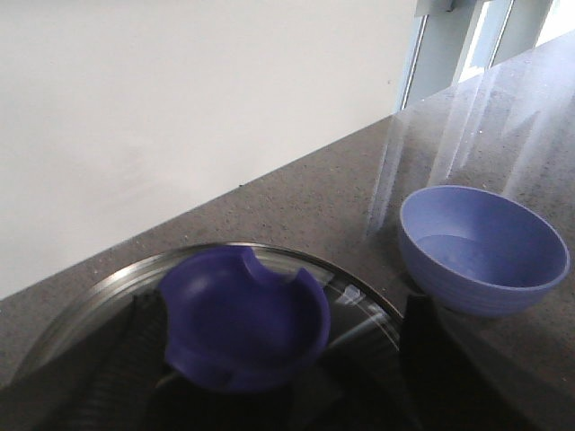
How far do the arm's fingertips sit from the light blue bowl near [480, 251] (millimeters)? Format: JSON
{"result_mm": 402}
